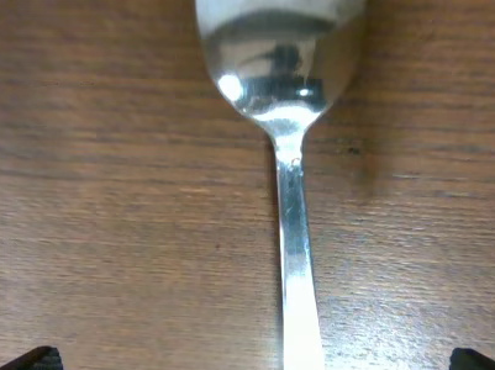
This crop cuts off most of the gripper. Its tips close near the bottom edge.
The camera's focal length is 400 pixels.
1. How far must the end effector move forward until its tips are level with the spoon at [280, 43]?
About 3.4 centimeters.
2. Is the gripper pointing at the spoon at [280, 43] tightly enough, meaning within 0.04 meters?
Nope
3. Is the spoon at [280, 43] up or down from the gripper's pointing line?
Up.
